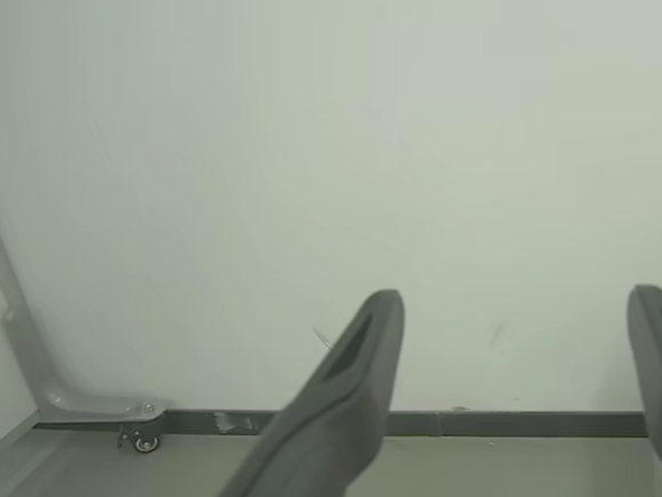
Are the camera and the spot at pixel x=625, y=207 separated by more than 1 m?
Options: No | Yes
No
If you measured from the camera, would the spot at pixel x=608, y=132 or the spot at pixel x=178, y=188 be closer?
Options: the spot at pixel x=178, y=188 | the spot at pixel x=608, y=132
the spot at pixel x=608, y=132
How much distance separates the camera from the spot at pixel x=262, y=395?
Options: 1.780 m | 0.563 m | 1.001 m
1.001 m
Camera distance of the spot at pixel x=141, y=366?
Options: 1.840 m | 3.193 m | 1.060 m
1.060 m
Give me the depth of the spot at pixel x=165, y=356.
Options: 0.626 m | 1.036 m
1.036 m
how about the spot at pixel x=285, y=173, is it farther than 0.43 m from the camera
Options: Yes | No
Yes
